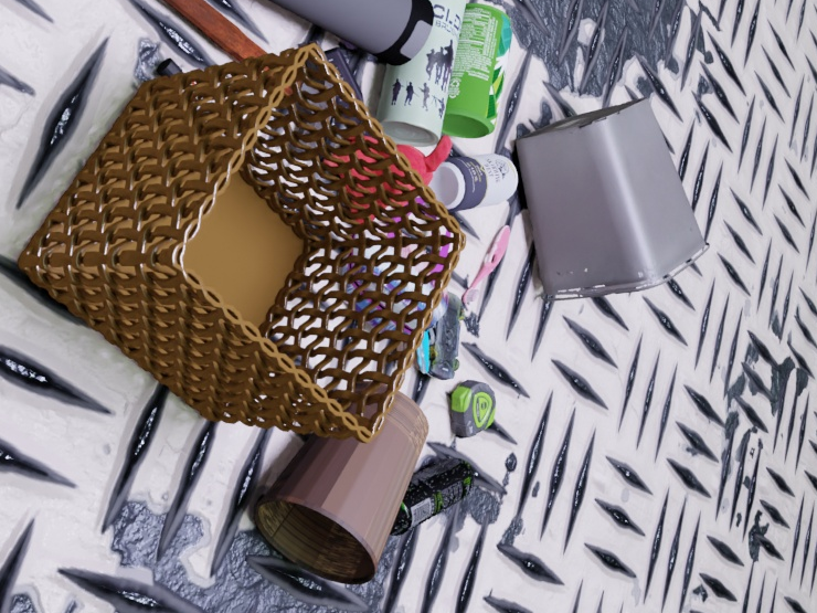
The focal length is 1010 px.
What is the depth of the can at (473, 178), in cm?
123.3
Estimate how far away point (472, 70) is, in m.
1.172
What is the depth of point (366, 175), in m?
1.032
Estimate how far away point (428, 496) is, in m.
1.133
